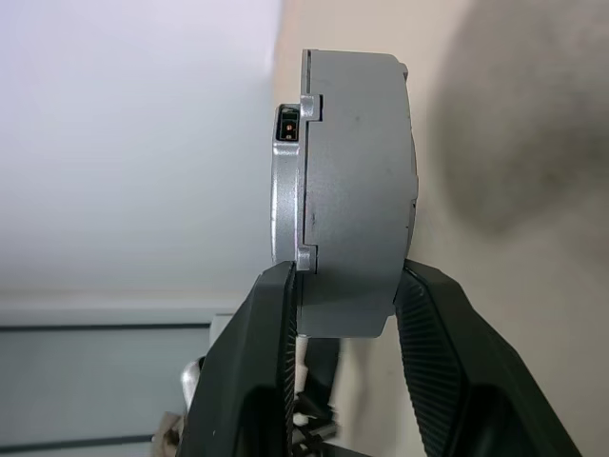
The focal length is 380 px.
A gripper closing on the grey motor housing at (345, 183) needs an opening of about 3.7 centimeters.
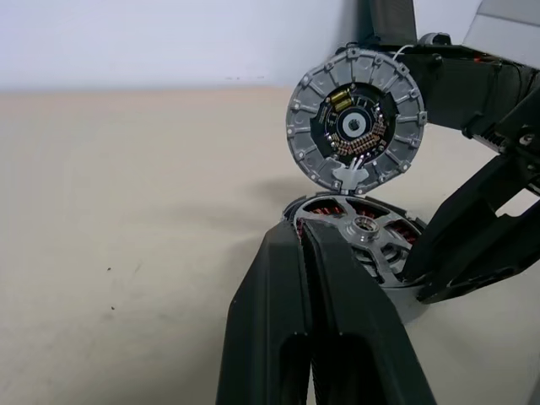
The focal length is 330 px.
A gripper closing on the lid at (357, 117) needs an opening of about 6.6 centimeters.
